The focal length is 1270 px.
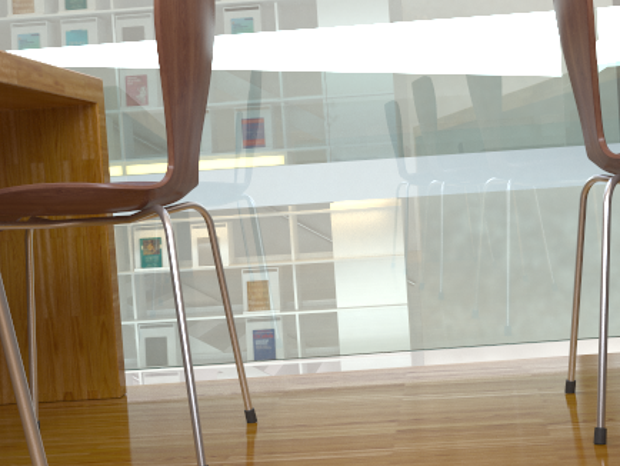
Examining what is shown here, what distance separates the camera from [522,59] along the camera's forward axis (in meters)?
2.50

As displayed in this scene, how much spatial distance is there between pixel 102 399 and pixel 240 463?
2.36 ft

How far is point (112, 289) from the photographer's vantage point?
2405mm

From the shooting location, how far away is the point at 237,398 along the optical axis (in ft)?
7.61

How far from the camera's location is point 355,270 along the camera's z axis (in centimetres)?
252

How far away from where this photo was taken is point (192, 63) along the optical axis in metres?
1.79

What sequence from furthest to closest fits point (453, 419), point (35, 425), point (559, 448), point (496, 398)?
point (496, 398), point (453, 419), point (559, 448), point (35, 425)

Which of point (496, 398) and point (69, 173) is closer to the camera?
point (496, 398)

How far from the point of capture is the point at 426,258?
99.1 inches

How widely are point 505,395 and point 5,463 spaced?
2.71 ft

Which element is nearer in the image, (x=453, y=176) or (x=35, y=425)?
(x=35, y=425)

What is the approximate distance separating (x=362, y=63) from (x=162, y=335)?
2.20ft

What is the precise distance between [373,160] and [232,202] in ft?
0.96

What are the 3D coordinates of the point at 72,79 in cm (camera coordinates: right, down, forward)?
(-41, -27, 223)

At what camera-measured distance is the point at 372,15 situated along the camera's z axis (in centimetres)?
250

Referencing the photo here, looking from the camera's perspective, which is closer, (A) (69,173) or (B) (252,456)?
(B) (252,456)

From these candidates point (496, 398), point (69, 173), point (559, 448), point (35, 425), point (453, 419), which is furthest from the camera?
point (69, 173)

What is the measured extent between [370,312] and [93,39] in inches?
30.2

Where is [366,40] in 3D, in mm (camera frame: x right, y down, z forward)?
(112, -379, 2504)

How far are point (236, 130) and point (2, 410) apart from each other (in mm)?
695

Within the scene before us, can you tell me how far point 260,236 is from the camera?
2.52 metres

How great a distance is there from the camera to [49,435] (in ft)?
6.84

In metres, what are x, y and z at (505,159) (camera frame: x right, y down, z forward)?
(0.39, -0.15, 2.51)
